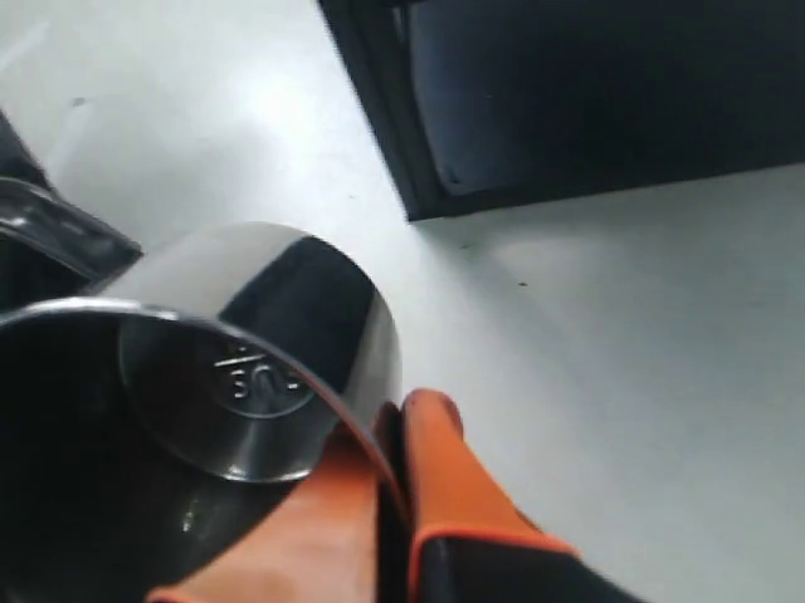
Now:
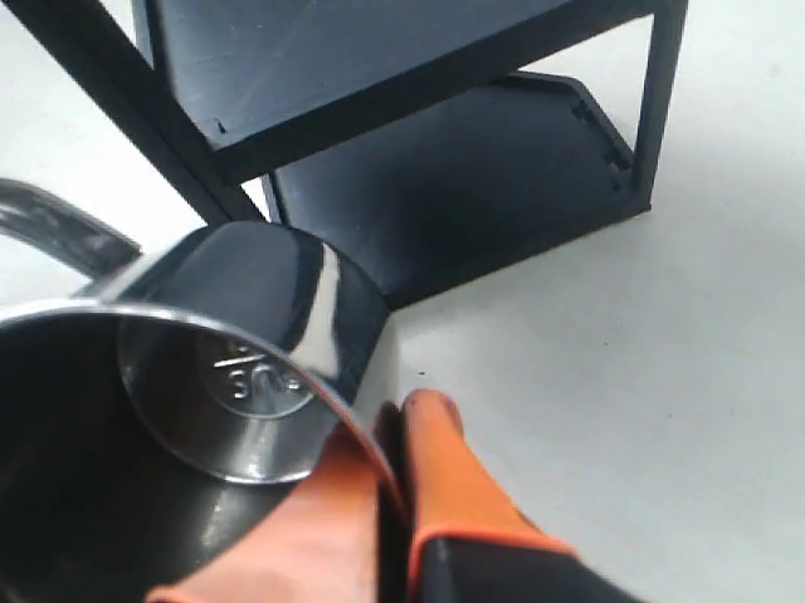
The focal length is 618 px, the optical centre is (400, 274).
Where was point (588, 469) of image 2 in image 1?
[703, 441]
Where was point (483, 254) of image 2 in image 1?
[636, 164]
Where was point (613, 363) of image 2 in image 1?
[766, 329]
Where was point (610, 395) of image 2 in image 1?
[753, 365]
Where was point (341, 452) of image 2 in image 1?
on the gripper
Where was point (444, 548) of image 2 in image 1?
on the gripper
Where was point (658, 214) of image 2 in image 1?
out of view
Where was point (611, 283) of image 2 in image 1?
[789, 233]
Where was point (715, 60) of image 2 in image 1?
out of view
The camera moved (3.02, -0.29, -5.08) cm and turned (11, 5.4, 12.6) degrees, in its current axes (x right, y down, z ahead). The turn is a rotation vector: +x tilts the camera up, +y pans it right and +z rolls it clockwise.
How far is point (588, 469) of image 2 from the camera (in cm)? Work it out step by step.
In image 1: (703, 441)
Lens distortion: small
Corrected for the turn = (703, 441) rotated by (-11, -5.4, -12.6) degrees = (692, 498)
Disparity in x = 692 − 588 = 104 px
Pixels from centre = 692 − 400 = 292 px
Depth = (focal length × move right − pixels from centre × move ahead) / disparity = (618 × 3.02 − 292 × (-5.08)) / 104 = (1866.36 − (-1483.36)) / 104 = 3349.72 / 104 = 32.2 cm
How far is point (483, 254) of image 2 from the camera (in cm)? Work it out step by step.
In image 1: (636, 164)
Lens distortion: small
Corrected for the turn = (636, 164) rotated by (-11, -5.4, -12.6) degrees = (552, 244)
Disparity in x = 552 − 483 = 69 px
Pixels from centre = 552 − 400 = 152 px
Depth = (focal length × move right − pixels from centre × move ahead) / disparity = (618 × 3.02 − 152 × (-5.08)) / 69 = (1866.36 − (-772.16)) / 69 = 2638.52 / 69 = 38.2 cm
